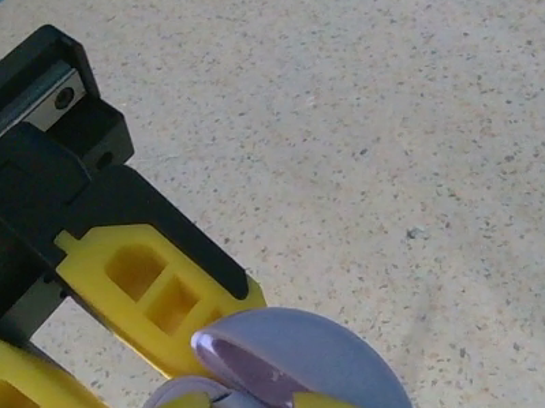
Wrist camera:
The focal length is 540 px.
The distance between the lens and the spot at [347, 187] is 34.2 cm.
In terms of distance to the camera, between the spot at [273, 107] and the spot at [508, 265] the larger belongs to the spot at [273, 107].
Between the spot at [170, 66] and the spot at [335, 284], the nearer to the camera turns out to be the spot at [335, 284].
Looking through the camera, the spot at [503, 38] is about 35.5 cm away.
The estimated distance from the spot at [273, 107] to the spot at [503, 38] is 15.6 cm.
